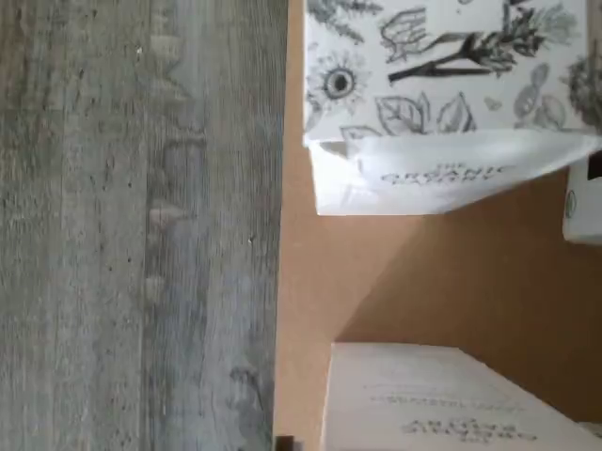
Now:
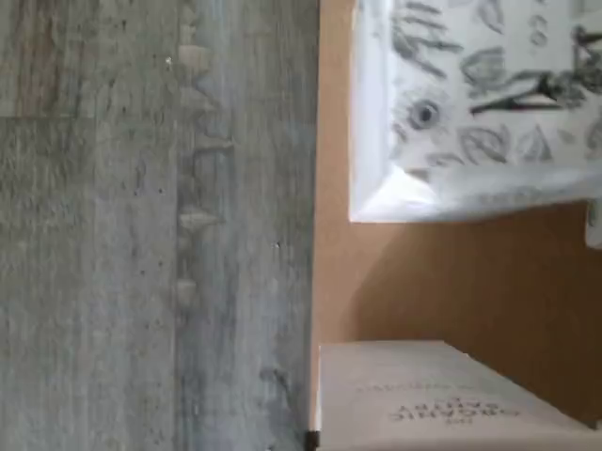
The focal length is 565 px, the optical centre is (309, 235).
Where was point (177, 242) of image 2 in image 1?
[146, 238]
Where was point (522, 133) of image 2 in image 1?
[444, 102]
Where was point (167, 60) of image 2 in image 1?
[138, 50]
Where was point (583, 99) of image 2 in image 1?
[513, 62]
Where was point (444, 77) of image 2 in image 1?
[361, 41]
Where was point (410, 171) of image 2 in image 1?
[328, 146]
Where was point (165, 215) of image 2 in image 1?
[134, 209]
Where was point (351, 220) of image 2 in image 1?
[318, 213]
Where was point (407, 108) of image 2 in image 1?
[322, 76]
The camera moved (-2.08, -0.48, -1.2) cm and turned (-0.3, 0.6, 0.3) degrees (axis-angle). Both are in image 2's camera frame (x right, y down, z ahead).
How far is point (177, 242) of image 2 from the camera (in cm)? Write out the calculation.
Same point in image 1: (146, 238)
Lens distortion: small
With the camera's turn undone = (146, 238) rotated by (0.3, -0.6, -0.3) degrees = (140, 236)
Parallax in x = 140 - 177 = -37 px
Pixels from centre = 140 - 309 = -169 px
Depth = (focal length · move right - pixels from centre · move ahead) / parallax = (565 · (-2.08) - (-169) · (-1.2)) / (-37) = (-1175.2 - 202.8) / (-37) = -1378 / (-37) = 37.2 cm
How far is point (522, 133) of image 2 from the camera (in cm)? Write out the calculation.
Same point in image 1: (444, 102)
Lens distortion: small
With the camera's turn undone = (444, 102) rotated by (0.3, -0.6, -0.3) degrees = (437, 99)
Parallax in x = 437 - 522 = -85 px
Pixels from centre = 437 - 309 = 128 px
Depth = (focal length · move right - pixels from centre · move ahead) / parallax = (565 · (-2.08) - 128 · (-1.2)) / (-85) = (-1175.2 - (-153.6)) / (-85) = -1021.6 / (-85) = 12.0 cm
